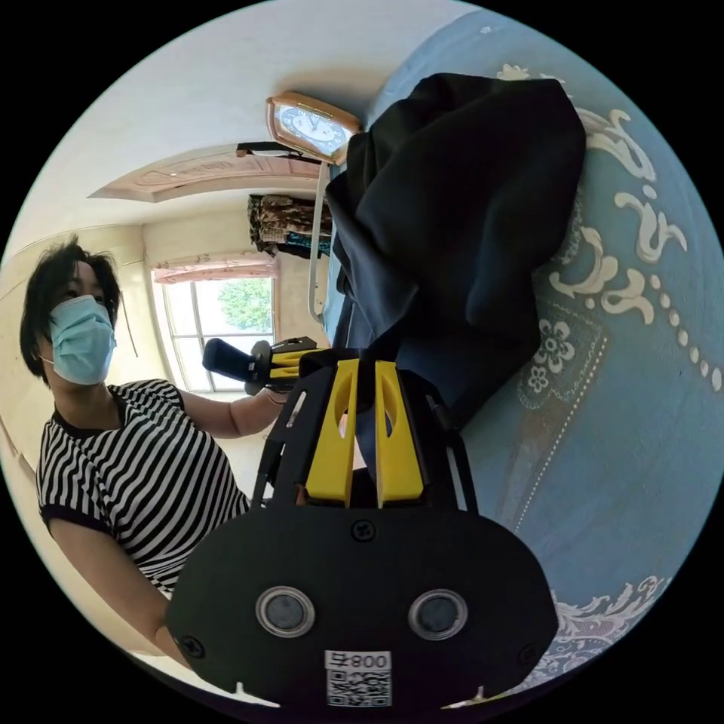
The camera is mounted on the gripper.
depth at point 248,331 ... 308.7 centimeters.
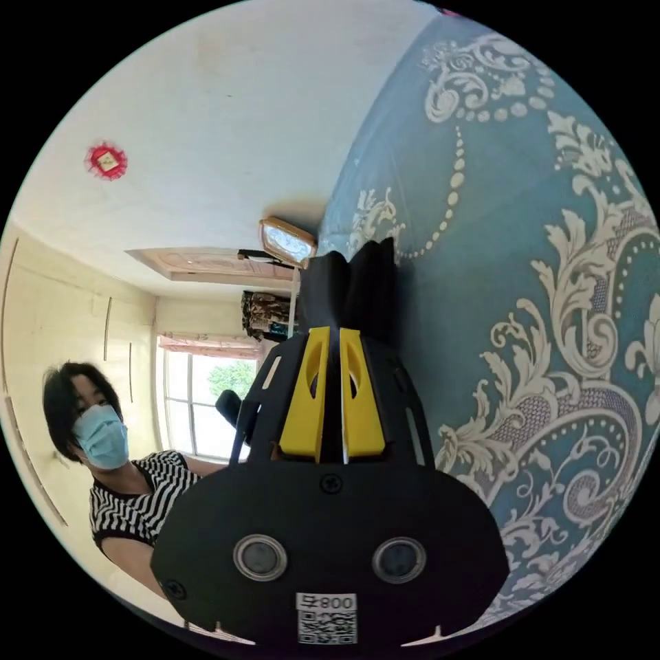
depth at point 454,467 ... 12.5 centimeters.
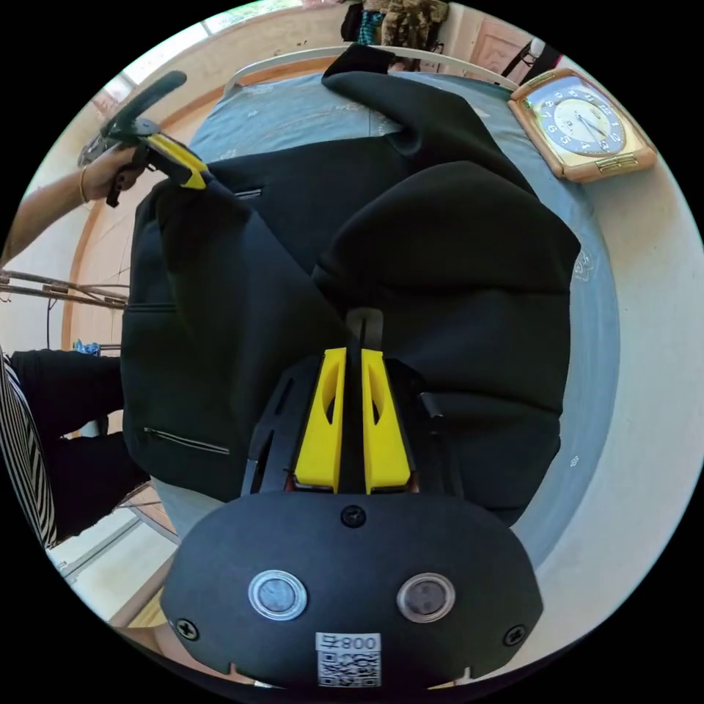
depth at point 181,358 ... 19.5 centimeters.
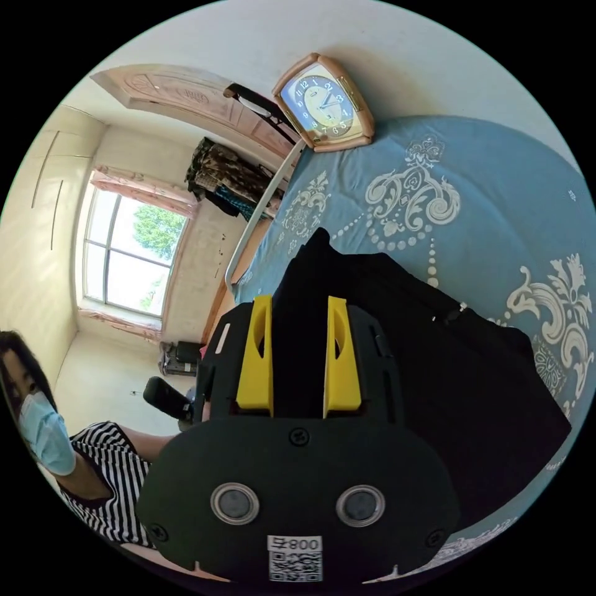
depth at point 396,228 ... 29.0 centimeters.
